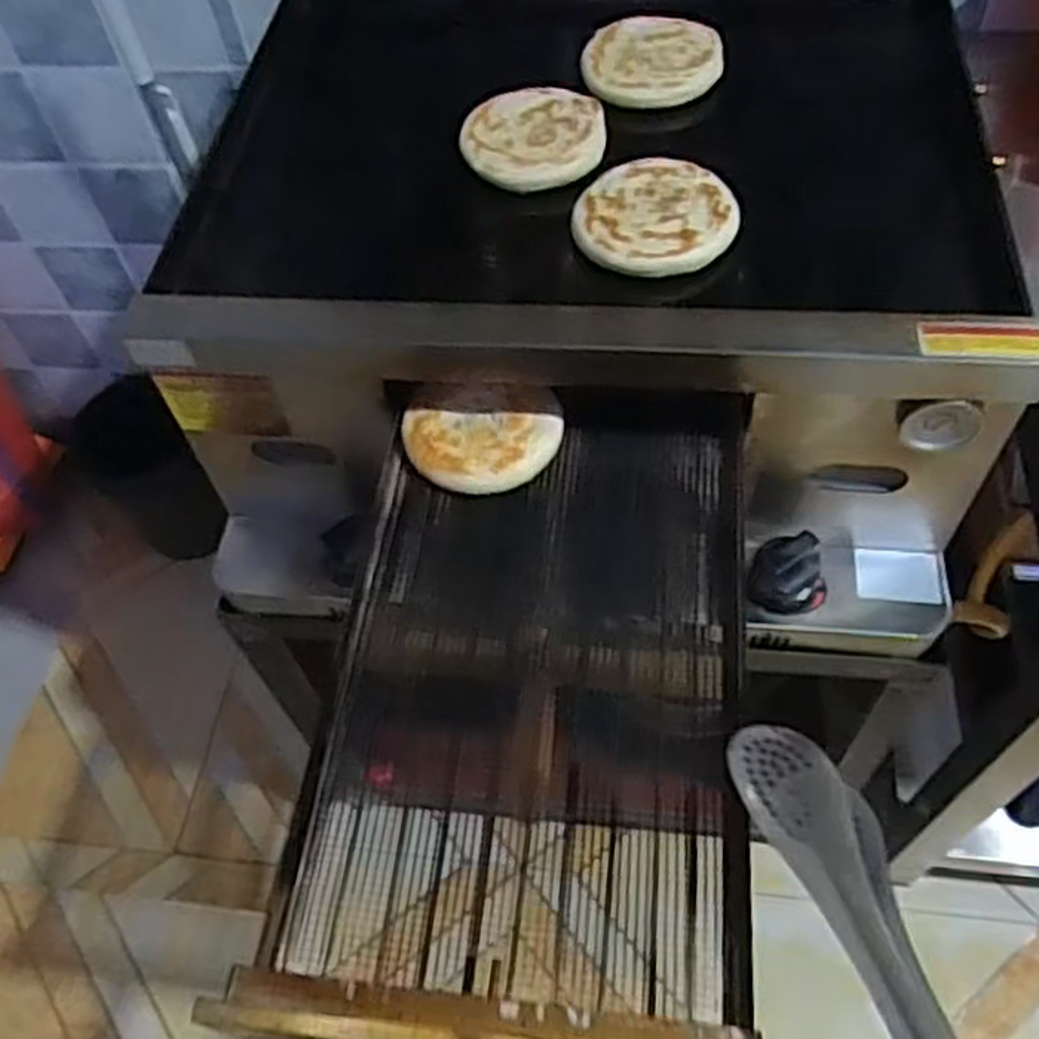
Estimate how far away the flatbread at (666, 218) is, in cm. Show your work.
Opposite edges: (571, 217), (741, 217)
Actual size: about 13.5 cm
Apparent size = 741 - 571 = 170 px
Focal length: about 950 px
Distance = focal length * actual size / apparent size = 950 * 13.5 / 170 = 75.4 cm
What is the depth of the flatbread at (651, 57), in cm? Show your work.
Opposite edges: (580, 62), (724, 62)
Actual size: about 13.4 cm
Apparent size = 724 - 580 = 144 px
Distance = focal length * actual size / apparent size = 950 * 13.4 / 144 = 88.4 cm
